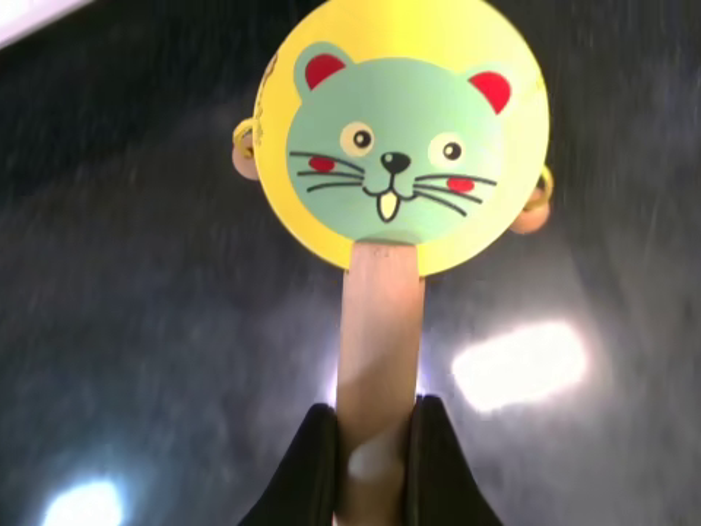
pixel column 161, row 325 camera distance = 259 millimeters.
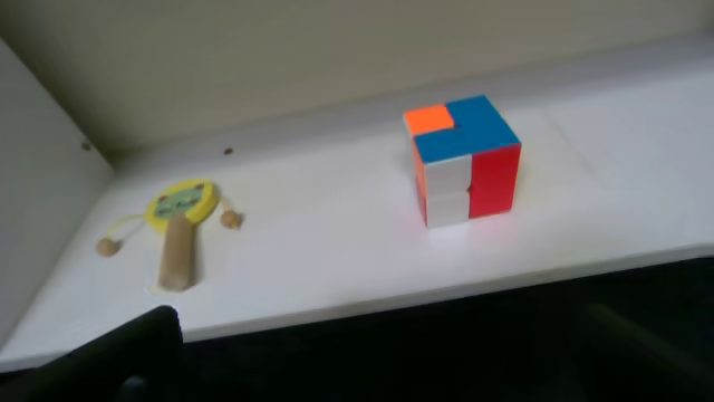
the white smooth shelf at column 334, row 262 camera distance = 218 millimeters.
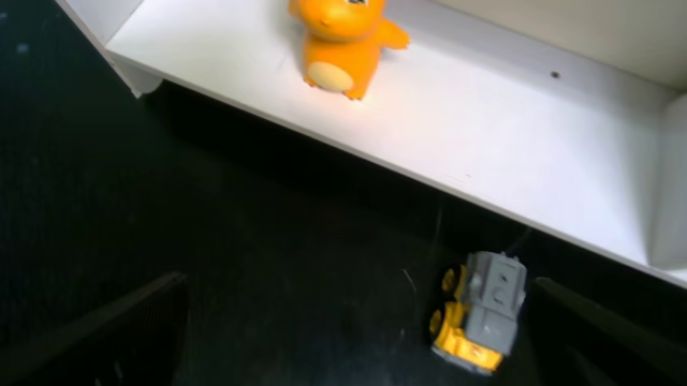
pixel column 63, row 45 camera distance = 441 millimeters.
